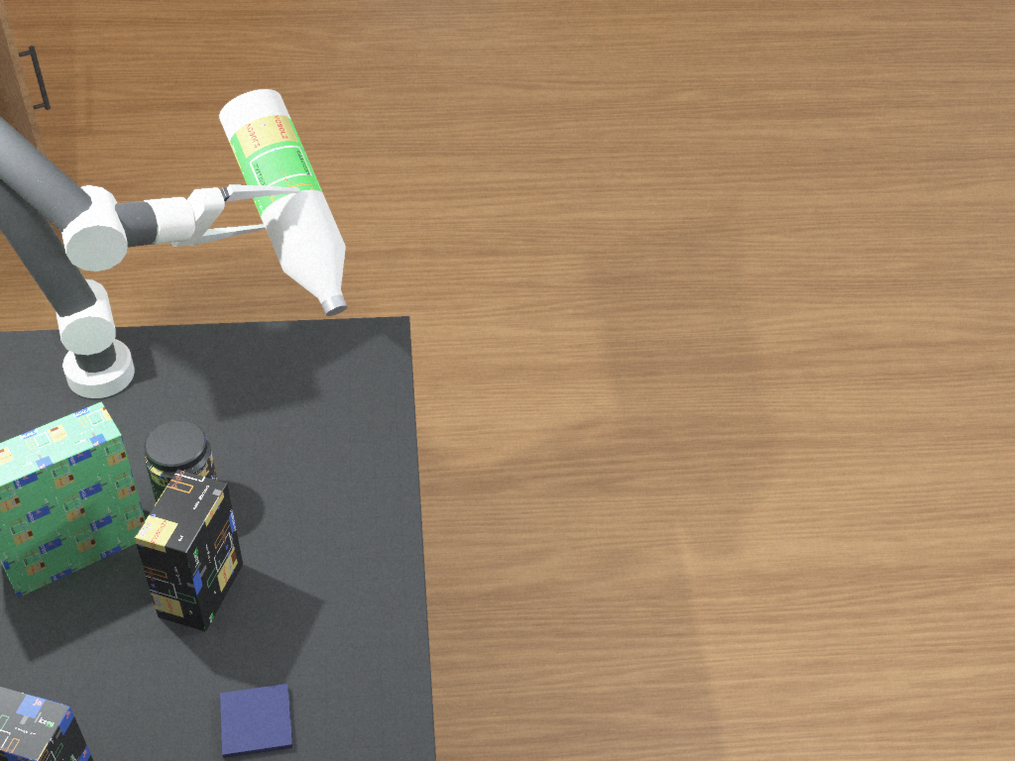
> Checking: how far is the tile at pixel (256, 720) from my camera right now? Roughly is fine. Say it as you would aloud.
one hundred forty-four centimetres
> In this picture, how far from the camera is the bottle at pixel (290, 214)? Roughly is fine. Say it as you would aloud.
one hundred sixty-six centimetres
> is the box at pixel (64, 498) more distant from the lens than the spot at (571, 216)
no
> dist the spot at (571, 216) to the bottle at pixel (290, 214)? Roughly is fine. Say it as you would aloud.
one hundred forty-four centimetres
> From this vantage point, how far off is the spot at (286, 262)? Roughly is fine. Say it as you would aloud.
one hundred sixty-six centimetres
